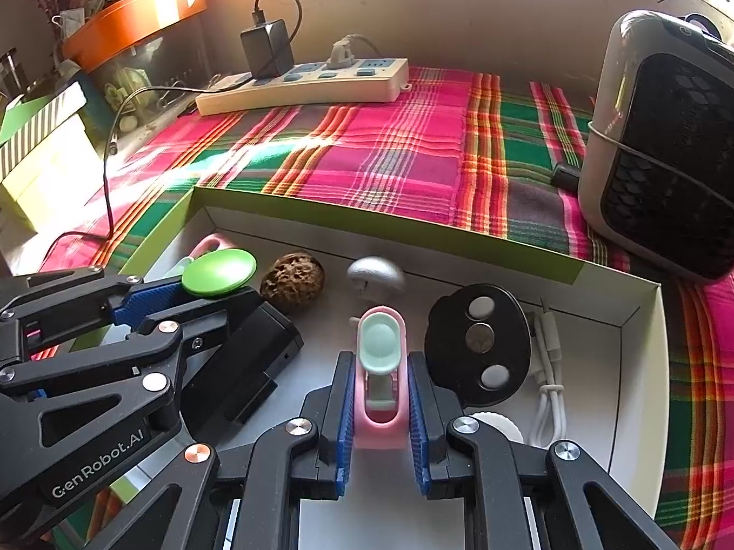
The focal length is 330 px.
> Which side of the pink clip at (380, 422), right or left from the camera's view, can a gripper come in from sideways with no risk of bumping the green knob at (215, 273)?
right
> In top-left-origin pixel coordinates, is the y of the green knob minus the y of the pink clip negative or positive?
negative
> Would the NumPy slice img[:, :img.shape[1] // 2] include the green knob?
yes
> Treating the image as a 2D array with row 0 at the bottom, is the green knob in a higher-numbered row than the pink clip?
yes
